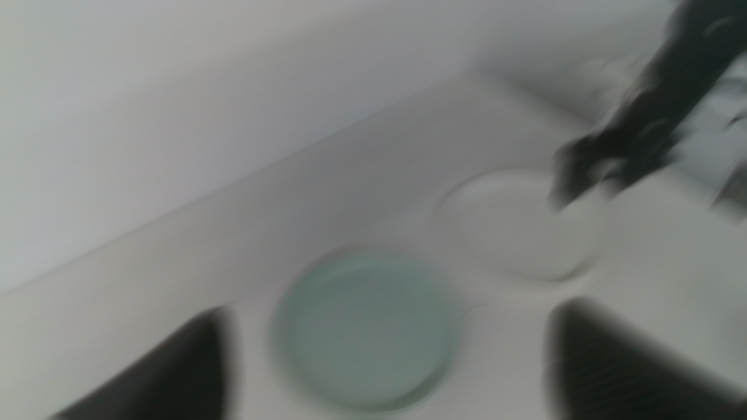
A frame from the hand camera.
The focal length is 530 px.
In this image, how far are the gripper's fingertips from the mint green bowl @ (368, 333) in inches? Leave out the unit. 17.1
